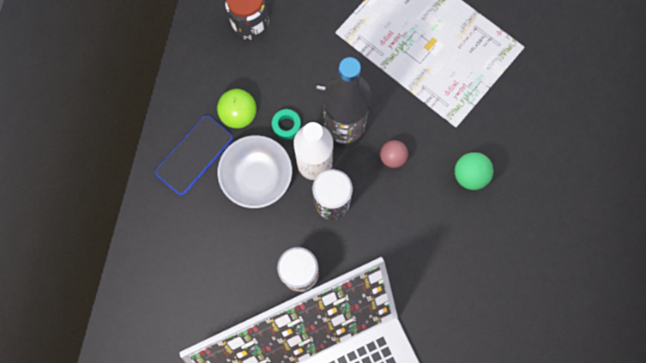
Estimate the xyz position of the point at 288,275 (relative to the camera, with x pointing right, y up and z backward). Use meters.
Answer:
(-0.056, -0.152, -1.073)

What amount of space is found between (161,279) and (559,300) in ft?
2.344

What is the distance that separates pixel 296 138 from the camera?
3.608 feet

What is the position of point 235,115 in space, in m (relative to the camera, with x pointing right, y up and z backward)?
(-0.159, 0.120, -1.199)

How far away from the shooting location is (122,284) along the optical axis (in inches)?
46.93

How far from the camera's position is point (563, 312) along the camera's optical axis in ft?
3.865

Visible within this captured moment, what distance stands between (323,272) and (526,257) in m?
0.367

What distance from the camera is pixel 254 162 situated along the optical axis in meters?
1.237

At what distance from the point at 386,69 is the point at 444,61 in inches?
4.45

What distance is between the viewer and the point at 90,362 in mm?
1161

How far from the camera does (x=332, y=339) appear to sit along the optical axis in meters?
1.127

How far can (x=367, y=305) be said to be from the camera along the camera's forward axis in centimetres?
108.6

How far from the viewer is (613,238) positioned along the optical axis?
1207 mm

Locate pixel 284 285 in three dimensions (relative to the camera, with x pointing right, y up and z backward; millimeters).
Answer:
(-70, -188, -1190)

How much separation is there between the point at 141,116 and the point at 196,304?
0.719m

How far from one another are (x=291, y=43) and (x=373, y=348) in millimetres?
598

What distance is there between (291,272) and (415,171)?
32.3 cm

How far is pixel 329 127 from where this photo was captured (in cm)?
115.6
